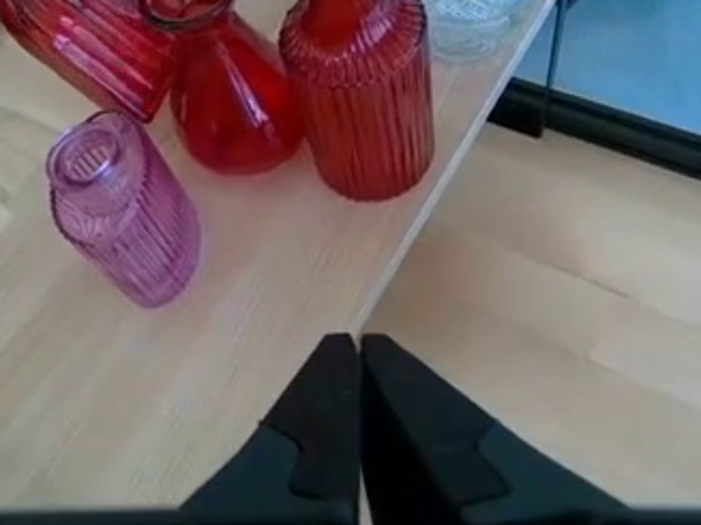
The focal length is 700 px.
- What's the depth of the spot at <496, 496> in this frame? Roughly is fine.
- Approximately 0.06 meters
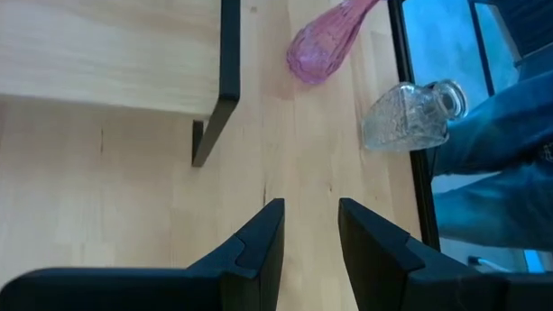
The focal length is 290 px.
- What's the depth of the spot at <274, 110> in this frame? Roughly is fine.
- Approximately 0.36 meters
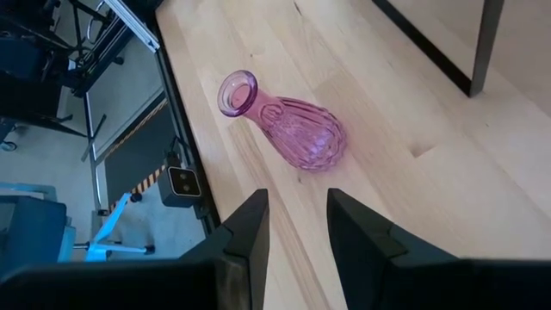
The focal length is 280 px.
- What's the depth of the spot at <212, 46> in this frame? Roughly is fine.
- Approximately 0.46 meters
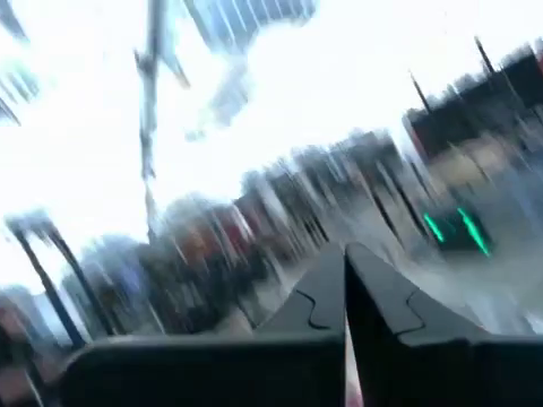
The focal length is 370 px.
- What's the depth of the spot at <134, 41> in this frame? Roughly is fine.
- Approximately 2.21 meters
